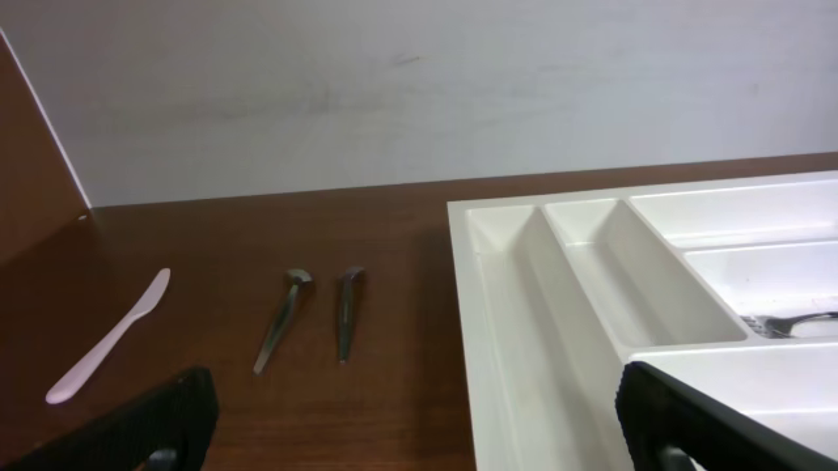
The z-distance from the camera to the long shiny metal handle at pixel [280, 322] is 14.9 inches.
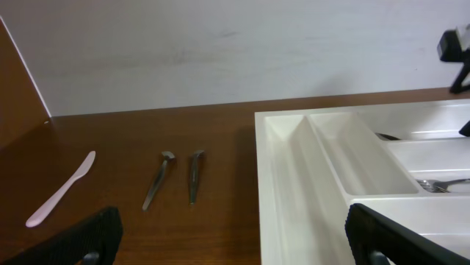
The z-distance from the camera to the silver metal fork at pixel [435, 186] is 12.3 inches.
